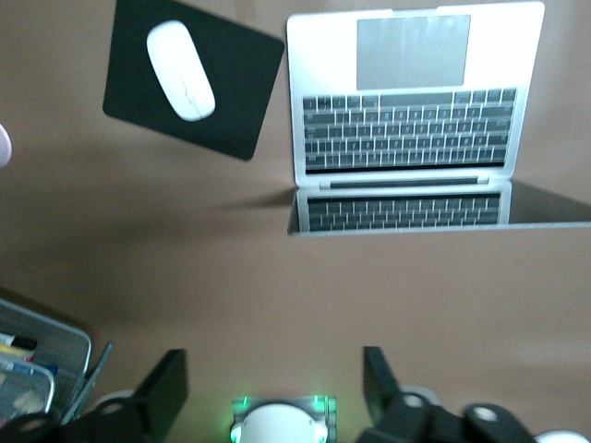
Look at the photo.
**Question:** From where this photo was taken, how far away is the spot at pixel (488, 125)?
1: 46.4 cm 2: 77.8 cm 3: 219.4 cm 4: 130.7 cm
**Answer:** 1: 46.4 cm

**Question:** distance from camera to the spot at pixel (87, 321)?
1: 14.0 cm 2: 60.1 cm 3: 29.0 cm
**Answer:** 2: 60.1 cm

**Question:** Depth reading at the spot at pixel (386, 140)?
1: 47.3 cm 2: 77.6 cm 3: 28.8 cm
**Answer:** 1: 47.3 cm

**Question:** Camera-to-spot at pixel (283, 158) range?
1: 91.9 cm 2: 49.0 cm 3: 172.2 cm 4: 322.7 cm
**Answer:** 2: 49.0 cm

**Question:** How far apart, point to point, are the spot at pixel (374, 20) and the spot at pixel (126, 293)?
1: 53.4 cm 2: 37.1 cm
**Answer:** 1: 53.4 cm

**Question:** The spot at pixel (126, 293) is it farther from camera than the spot at pixel (374, 20)?
1: Yes 2: No
**Answer:** 1: Yes

